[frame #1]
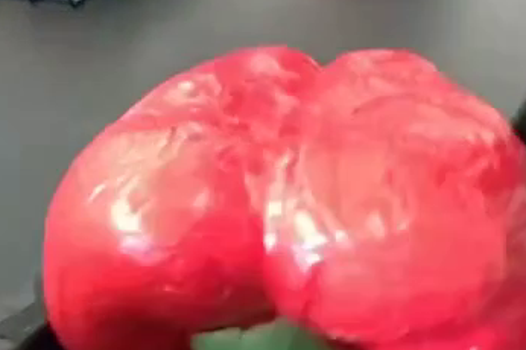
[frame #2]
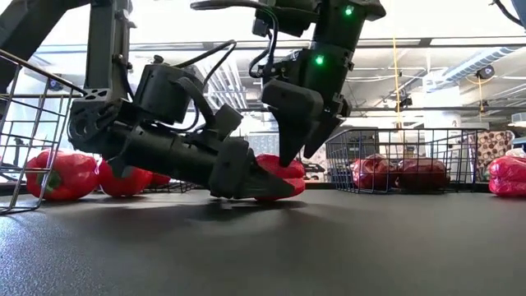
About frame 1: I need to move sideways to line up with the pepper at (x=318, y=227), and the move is 0.7cm left.
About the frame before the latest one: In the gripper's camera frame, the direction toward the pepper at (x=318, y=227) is up.
